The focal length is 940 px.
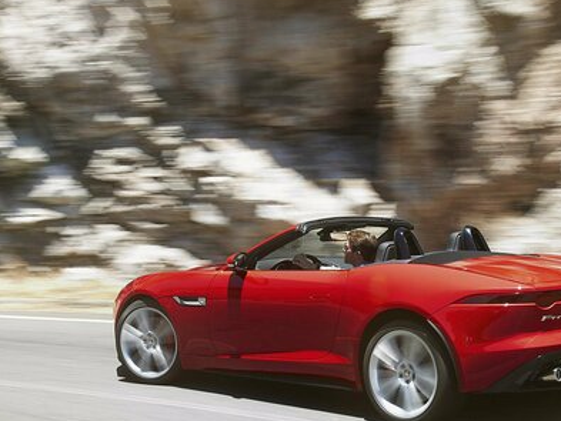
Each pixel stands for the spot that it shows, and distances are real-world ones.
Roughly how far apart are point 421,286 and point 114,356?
366cm

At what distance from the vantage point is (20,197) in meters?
14.9

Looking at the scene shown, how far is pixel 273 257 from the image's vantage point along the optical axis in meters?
6.38

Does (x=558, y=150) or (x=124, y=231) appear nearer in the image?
(x=558, y=150)

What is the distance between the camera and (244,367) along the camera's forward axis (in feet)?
20.0

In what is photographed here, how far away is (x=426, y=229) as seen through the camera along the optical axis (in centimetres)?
1230

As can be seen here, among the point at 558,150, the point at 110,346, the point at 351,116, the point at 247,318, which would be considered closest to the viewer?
the point at 247,318

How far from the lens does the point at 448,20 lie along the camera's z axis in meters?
12.2

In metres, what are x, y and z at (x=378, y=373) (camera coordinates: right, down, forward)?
(0.56, 0.92, 5.34)

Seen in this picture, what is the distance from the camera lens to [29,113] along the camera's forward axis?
15.2 metres

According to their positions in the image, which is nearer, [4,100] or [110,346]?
[110,346]

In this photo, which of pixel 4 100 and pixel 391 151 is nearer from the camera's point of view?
pixel 391 151

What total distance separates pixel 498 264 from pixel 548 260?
479 millimetres

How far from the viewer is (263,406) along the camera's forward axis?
19.5ft

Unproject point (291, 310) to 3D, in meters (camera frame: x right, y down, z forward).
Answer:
(0.07, 0.61, 5.76)

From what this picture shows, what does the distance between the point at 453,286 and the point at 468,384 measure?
1.69ft

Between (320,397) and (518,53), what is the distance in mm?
7267

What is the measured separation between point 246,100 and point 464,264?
360 inches

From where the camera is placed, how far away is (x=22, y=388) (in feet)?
21.9

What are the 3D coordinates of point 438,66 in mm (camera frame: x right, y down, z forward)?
(2032, -1849, 12008)

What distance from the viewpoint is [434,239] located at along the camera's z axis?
1220cm

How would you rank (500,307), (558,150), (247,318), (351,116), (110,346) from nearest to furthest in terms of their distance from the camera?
(500,307), (247,318), (110,346), (558,150), (351,116)

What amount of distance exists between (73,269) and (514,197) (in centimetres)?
672
